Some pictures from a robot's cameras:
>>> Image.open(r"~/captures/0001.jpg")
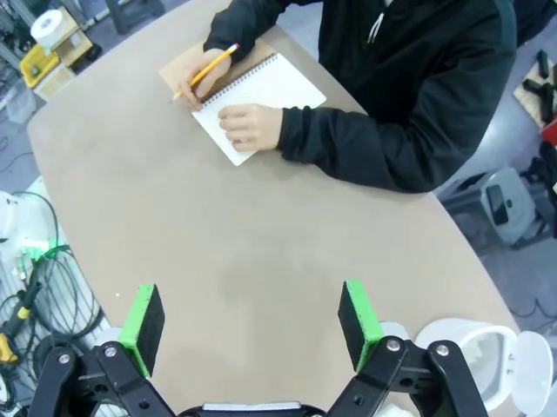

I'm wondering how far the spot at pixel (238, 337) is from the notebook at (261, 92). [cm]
43.2 cm.
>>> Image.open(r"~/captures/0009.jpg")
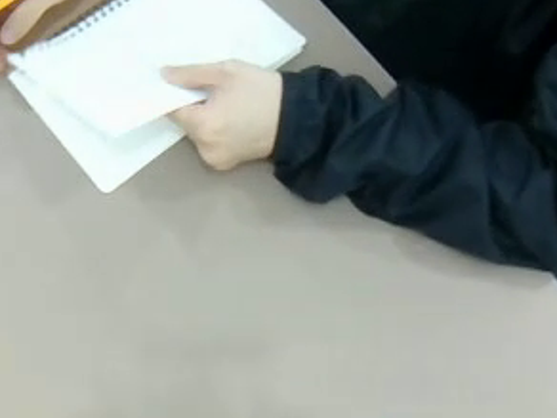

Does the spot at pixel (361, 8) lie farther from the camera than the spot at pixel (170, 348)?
Yep.
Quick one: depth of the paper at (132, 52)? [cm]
56.8 cm.
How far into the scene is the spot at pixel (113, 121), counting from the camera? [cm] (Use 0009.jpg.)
53.4 cm.
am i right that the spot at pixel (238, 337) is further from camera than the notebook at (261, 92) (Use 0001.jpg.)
Nope.
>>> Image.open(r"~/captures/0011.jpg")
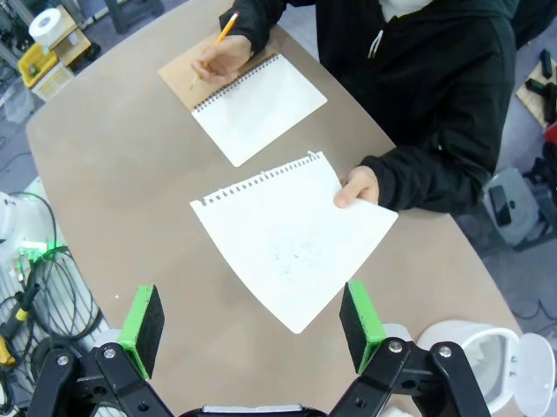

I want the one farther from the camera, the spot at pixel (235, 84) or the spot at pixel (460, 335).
The spot at pixel (235, 84).
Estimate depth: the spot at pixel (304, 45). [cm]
160.8 cm.
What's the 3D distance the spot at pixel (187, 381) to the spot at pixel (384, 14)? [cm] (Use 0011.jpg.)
68.6 cm.
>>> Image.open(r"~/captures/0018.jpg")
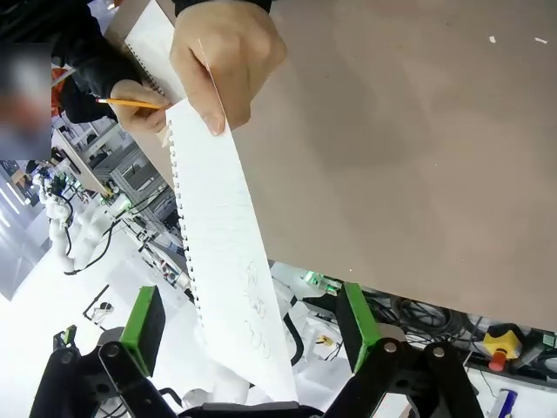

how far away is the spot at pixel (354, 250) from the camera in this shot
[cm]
47.6 cm.
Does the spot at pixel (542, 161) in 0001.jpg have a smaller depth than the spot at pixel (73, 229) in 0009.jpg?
Nope.
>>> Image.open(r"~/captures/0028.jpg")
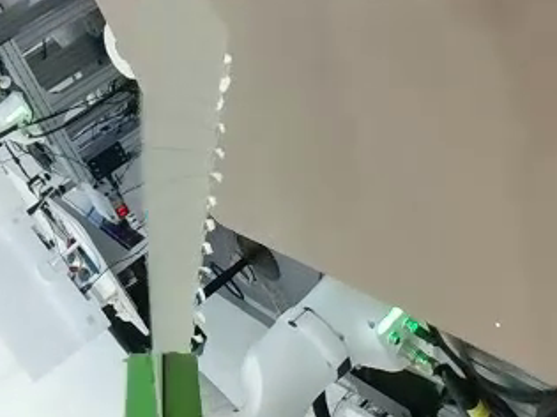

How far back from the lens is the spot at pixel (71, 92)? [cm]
221.8 cm.
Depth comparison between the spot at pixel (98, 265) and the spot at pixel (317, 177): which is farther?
The spot at pixel (98, 265).
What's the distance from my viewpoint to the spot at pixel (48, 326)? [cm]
263.7 cm.
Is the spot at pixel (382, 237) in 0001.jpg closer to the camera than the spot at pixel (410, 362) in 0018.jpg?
Nope.
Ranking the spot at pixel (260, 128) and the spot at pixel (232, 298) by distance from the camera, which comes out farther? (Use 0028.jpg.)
The spot at pixel (232, 298).
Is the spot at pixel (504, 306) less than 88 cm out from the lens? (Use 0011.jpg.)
Yep.
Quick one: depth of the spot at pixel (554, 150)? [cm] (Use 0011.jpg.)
97.7 cm.
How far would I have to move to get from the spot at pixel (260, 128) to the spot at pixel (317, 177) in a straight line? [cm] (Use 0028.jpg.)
7.6 cm.
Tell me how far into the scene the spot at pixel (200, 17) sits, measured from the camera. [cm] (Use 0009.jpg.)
58.4 cm.
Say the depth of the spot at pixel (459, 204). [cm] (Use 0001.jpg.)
111.1 cm.
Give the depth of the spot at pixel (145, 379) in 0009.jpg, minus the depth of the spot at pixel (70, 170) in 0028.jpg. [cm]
-191.2 cm.
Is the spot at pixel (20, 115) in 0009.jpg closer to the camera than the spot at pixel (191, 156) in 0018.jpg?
Nope.
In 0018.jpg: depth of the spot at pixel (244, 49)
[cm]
16.7 cm.
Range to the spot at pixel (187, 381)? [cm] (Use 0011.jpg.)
46.4 cm.
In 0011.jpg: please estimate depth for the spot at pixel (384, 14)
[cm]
43.6 cm.
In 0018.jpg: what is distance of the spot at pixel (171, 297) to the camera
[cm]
251.0 cm.
